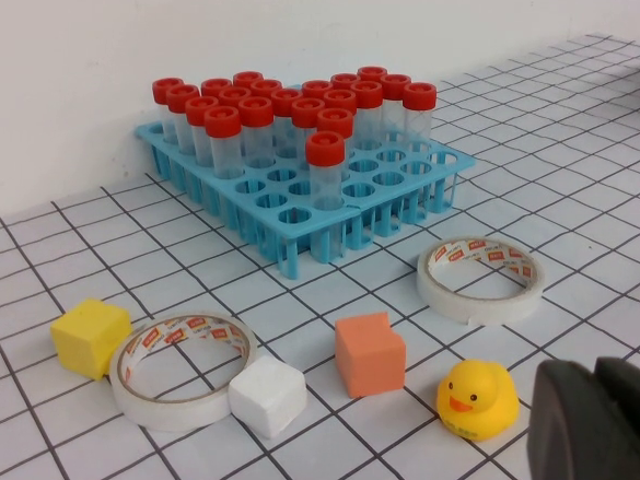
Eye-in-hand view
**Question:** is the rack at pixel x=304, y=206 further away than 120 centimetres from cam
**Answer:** No

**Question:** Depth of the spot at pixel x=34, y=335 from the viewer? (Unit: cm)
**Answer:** Around 48.5 centimetres.

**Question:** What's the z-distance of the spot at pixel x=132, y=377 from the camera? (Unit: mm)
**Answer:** Roughly 440 millimetres from the viewpoint.

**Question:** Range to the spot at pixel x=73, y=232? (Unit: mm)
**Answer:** 611 millimetres from the camera.

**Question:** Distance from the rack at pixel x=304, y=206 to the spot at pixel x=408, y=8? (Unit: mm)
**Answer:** Straight line: 451 millimetres.

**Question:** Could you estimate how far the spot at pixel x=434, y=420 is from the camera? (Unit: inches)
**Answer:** Approximately 15.8 inches.

